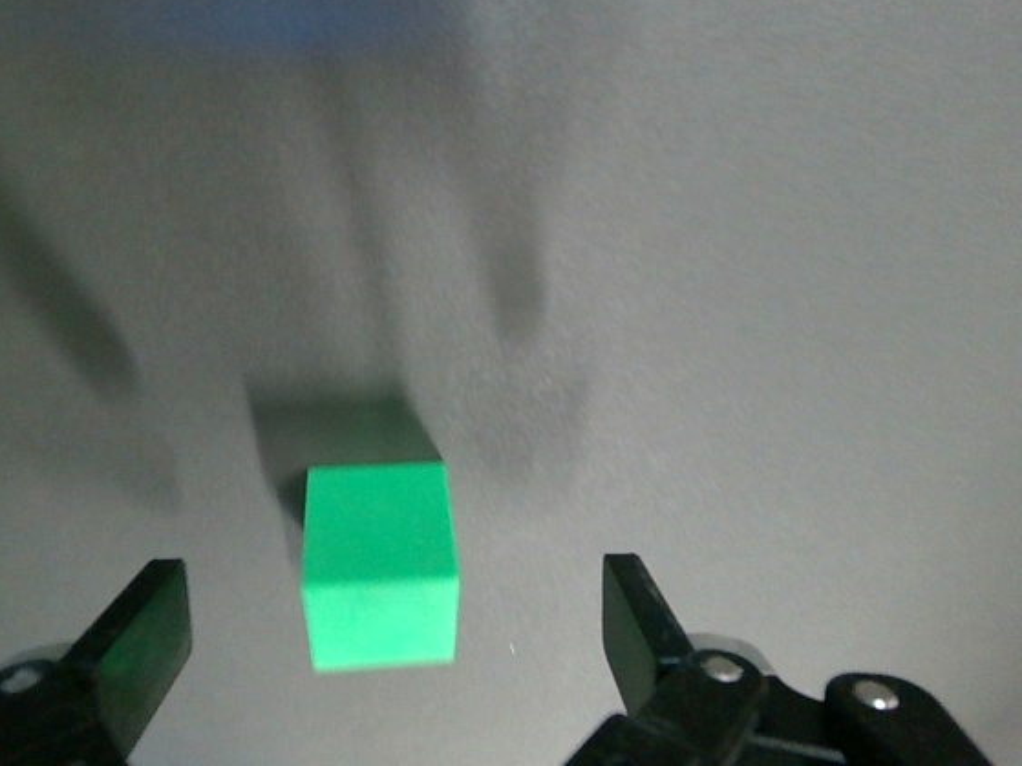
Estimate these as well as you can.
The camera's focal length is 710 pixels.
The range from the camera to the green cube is 159 millimeters.
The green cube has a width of 35 millimeters.
